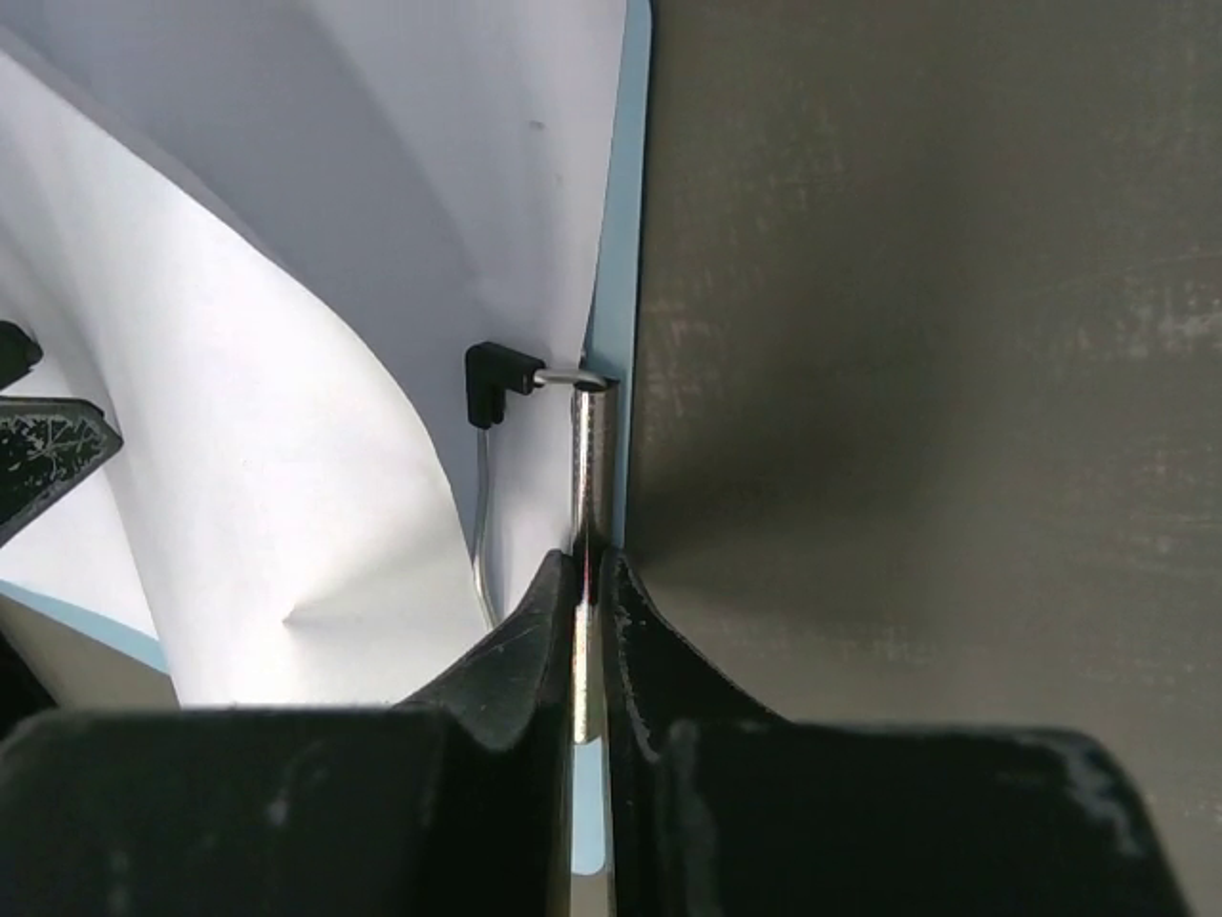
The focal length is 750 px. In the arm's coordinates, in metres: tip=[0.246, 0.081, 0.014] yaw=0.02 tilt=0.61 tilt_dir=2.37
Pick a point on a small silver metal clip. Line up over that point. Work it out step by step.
Small silver metal clip: at (589, 459)
Where the gripper would land: (607, 550)
Gap right in the picture ≈ -0.001 m
Gap up in the picture ≈ 0.024 m
Picture right, in the arm's axes = (cos(yaw), sin(yaw)) = (cos(0.02), sin(0.02)) = (1.000, 0.020)
Picture up, in the arm's axes = (-sin(yaw), cos(yaw)) = (-0.020, 1.000)
Move = gap right × picture right + gap up × picture up = -0.001 × (1.000, 0.020) + 0.024 × (-0.020, 1.000) = (-0.001, 0.024) m
Goal = tip + move = (0.246, 0.081) + (-0.001, 0.024) = (0.245, 0.105) m
Length of the move = √((-0.001)² + 0.024²) = 0.024 m
Lined up to begin with (within 0.02 m)? 0.024 ≥ 0.02, so no
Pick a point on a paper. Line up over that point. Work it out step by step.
Paper: at (287, 516)
Where the gripper would land: (607, 550)
Gap right in the picture ≈ -0.080 m
Gap up in the picture ≈ -0.007 m (measured parallel to the ground, though from here the point appears above the landing spot)
Picture right, in the arm's axes = (cos(yaw), sin(yaw)) = (cos(0.02), sin(0.02)) = (1.000, 0.020)
Picture up, in the arm's axes = (-sin(yaw), cos(yaw)) = (-0.020, 1.000)
Move = gap right × picture right + gap up × picture up = -0.080 × (1.000, 0.020) + (-0.007) × (-0.020, 1.000) = (-0.080, -0.009) m
Goal = tip + move = (0.246, 0.081) + (-0.080, -0.009) = (0.166, 0.072) m
Length of the move = √((-0.080)² + (-0.009)²) = 0.081 m
Lined up to begin with (within 0.02 m)? 0.081 ≥ 0.02, so no
